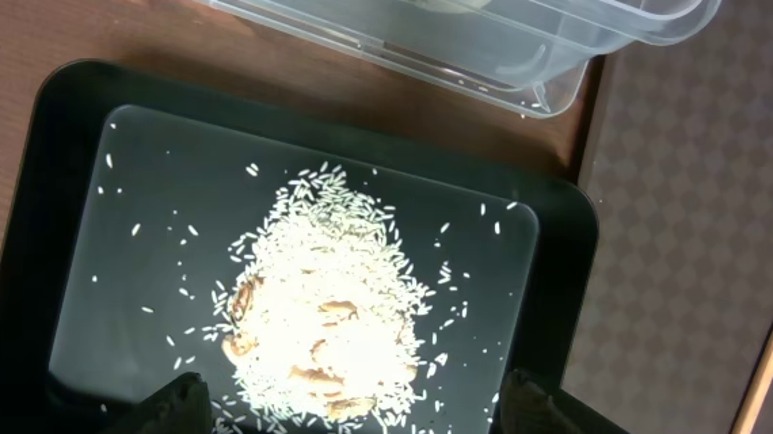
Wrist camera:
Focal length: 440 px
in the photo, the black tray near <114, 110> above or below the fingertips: above
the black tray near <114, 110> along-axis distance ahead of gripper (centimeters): 17
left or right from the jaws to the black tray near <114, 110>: left
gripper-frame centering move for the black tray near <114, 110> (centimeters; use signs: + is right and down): [-13, -3]
